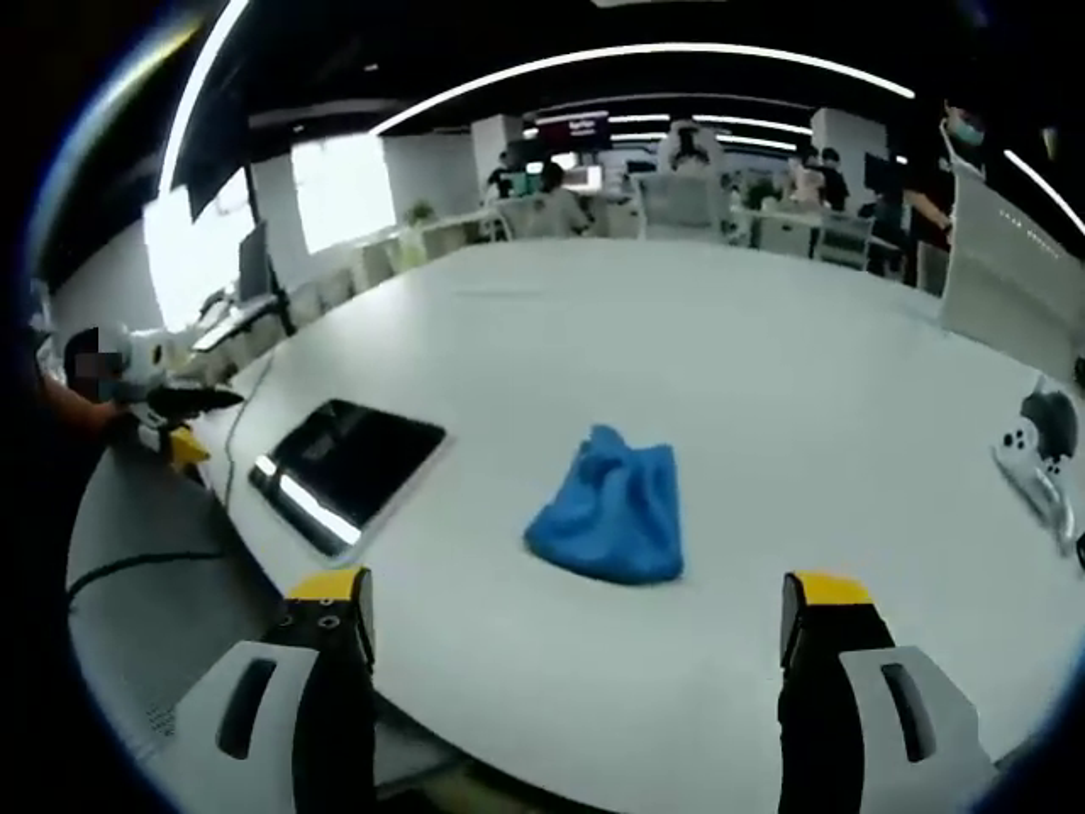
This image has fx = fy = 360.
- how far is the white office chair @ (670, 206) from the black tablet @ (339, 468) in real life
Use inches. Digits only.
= 73.8
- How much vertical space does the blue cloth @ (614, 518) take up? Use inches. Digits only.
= 0.9
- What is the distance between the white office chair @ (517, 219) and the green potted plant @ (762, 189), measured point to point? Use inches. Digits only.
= 85.9
